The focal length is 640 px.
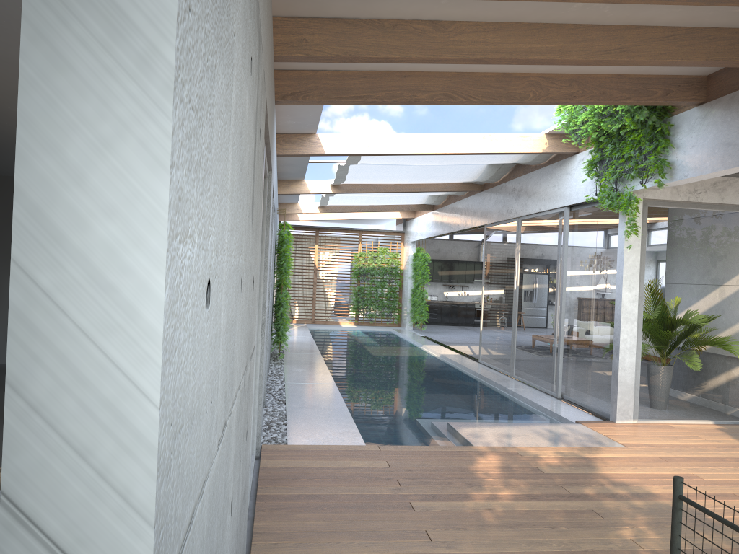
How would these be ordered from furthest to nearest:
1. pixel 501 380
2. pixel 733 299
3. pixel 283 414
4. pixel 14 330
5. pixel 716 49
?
1. pixel 501 380
2. pixel 733 299
3. pixel 283 414
4. pixel 716 49
5. pixel 14 330

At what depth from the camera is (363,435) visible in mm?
6753

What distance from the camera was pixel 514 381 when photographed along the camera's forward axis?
10519 millimetres

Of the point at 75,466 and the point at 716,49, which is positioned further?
the point at 716,49

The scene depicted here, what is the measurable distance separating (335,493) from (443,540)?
1.02 metres

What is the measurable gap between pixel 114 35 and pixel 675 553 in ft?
8.28

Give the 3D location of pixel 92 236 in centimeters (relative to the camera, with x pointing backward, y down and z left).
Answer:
(-59, -4, 26)

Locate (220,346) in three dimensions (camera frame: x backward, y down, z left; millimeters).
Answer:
(-1228, 134, 286)

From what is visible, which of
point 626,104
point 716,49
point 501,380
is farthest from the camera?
point 501,380

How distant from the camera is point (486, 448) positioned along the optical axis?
6112mm

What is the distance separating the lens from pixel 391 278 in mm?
20582

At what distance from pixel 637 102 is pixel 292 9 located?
3.55 metres

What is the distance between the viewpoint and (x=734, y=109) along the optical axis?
18.9 feet

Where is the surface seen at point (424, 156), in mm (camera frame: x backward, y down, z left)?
(-9403, -1765, -811)

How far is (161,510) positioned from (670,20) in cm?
522

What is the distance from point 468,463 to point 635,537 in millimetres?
1712

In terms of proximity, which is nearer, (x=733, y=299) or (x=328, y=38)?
(x=328, y=38)

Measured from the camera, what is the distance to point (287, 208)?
16.6 m

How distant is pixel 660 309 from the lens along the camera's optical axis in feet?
25.0

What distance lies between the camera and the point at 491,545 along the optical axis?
12.7 feet

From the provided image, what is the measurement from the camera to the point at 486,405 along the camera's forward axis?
8.65 m

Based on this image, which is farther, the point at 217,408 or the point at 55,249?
the point at 217,408

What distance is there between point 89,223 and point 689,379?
830 cm
